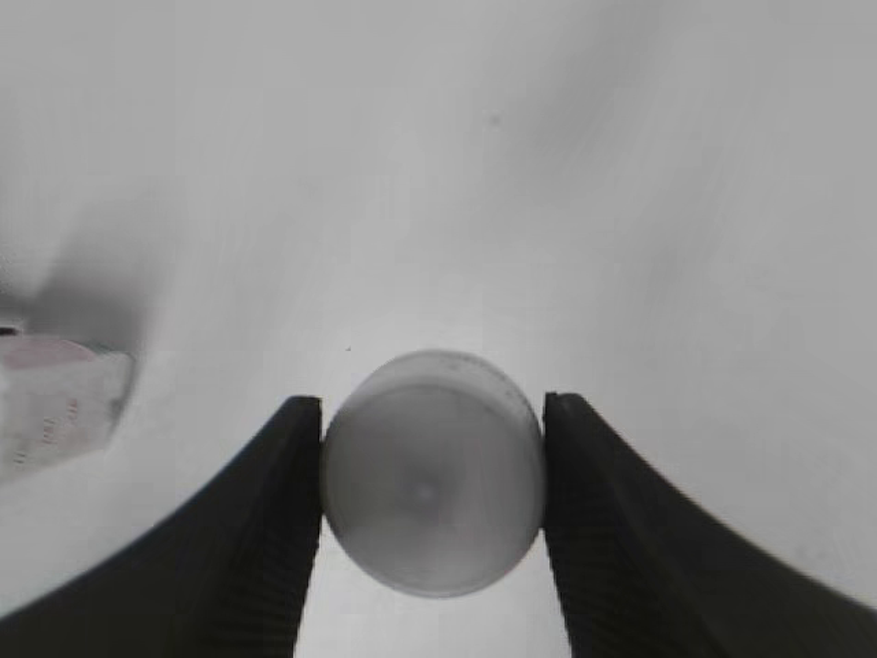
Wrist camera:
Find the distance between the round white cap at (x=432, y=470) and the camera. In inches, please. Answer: The camera is 4.1 inches from the round white cap at (x=432, y=470).
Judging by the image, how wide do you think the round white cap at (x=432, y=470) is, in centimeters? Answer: Something like 3.6 centimeters.
